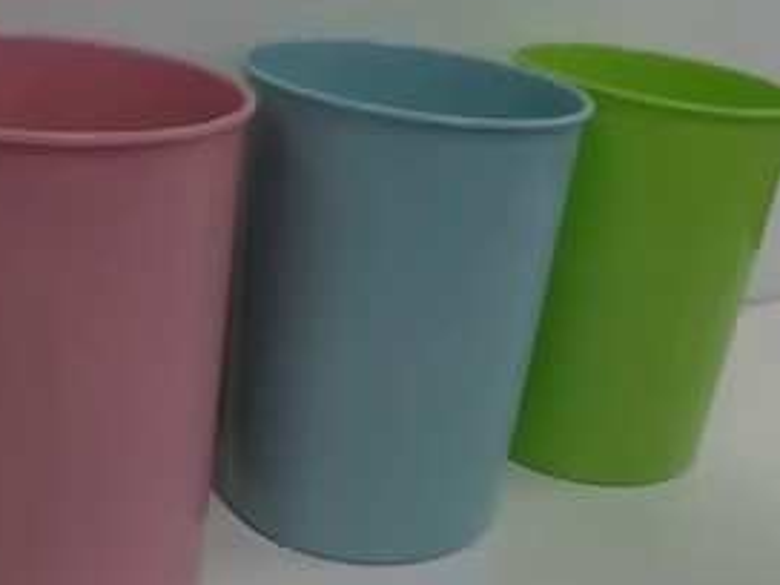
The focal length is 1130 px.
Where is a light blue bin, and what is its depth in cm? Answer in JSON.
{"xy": [397, 291], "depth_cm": 49.7}
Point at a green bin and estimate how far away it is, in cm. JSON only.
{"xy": [649, 268], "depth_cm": 60.7}
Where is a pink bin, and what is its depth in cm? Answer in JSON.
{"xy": [12, 336], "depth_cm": 39.2}
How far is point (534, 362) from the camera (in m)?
0.643
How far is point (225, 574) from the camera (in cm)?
53.9
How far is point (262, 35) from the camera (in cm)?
57.0
